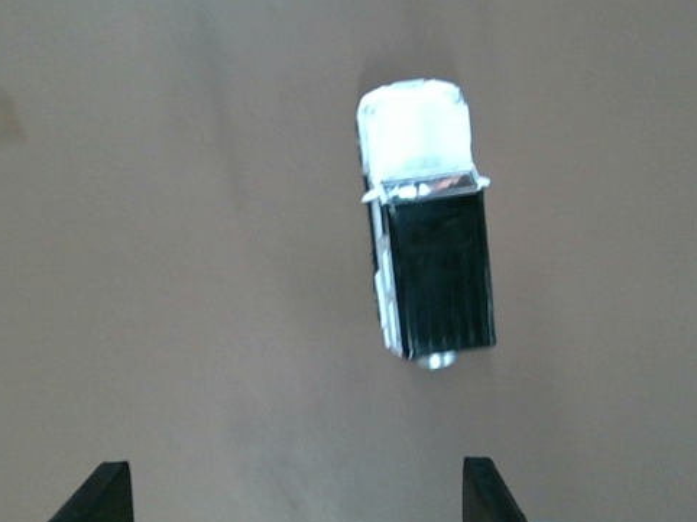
Q: Distance of point (667, 291) from the lens? I need it in inches. Return JSON.
A: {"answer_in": 11.9}
Q: i need the depth for point (654, 466)
I need it in inches. Return JSON.
A: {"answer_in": 12.5}
Q: What is the depth value of point (217, 227)? I need it in inches. Return JSON.
A: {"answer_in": 11.0}
Q: what's the real distance point (654, 466) to point (636, 411)
I need it in inches. Return JSON.
A: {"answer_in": 1.4}
Q: Could you estimate how far point (636, 411) is from the camera? I need it in inches. Return JSON.
A: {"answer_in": 12.3}
